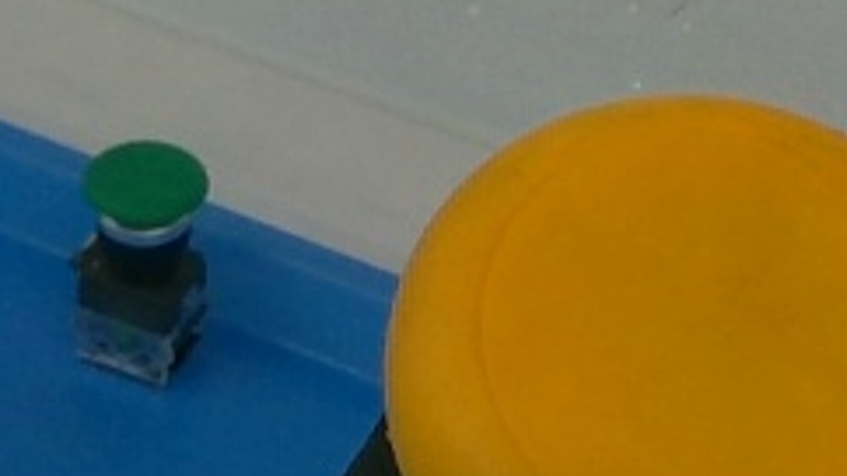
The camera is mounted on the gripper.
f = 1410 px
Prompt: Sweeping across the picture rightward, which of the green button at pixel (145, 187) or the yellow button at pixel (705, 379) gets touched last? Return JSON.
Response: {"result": "the yellow button"}

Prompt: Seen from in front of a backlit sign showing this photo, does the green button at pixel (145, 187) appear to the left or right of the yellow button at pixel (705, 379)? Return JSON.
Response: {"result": "left"}

